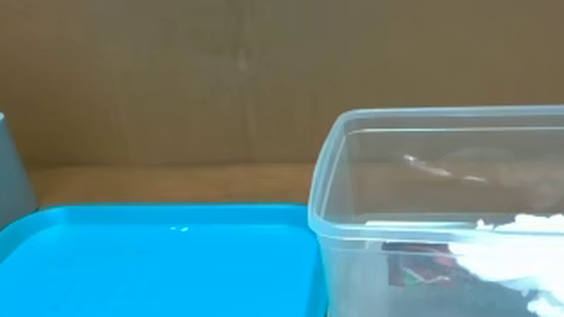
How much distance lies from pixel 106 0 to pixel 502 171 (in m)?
0.418

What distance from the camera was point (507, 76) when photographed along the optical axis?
565 mm

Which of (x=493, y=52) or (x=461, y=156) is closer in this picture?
(x=461, y=156)

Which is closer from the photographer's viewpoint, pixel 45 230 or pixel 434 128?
pixel 434 128

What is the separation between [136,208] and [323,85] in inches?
8.80

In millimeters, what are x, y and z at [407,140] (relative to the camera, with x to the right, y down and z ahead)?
(96, -13, 452)

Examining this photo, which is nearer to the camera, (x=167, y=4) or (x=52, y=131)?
(x=167, y=4)

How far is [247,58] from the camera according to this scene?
601 mm

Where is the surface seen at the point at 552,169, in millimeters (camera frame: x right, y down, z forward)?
(208, 9, 451)

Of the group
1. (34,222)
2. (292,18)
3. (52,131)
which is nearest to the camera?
(34,222)

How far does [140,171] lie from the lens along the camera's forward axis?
2.162ft

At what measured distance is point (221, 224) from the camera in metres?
0.518

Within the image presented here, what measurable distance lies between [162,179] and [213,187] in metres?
0.068

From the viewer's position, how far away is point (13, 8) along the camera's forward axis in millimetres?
623

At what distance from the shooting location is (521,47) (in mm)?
552

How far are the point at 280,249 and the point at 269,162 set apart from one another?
7.36 inches

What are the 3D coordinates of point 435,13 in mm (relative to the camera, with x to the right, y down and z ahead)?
(144, -135, 553)

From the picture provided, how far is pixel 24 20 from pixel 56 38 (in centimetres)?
4.0

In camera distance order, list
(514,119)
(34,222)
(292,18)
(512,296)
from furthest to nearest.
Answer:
(292,18) → (34,222) → (514,119) → (512,296)

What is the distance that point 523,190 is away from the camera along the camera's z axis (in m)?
0.465

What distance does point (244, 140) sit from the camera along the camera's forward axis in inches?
25.23

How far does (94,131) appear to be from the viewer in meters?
0.669

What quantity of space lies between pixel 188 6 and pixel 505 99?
1.073 ft
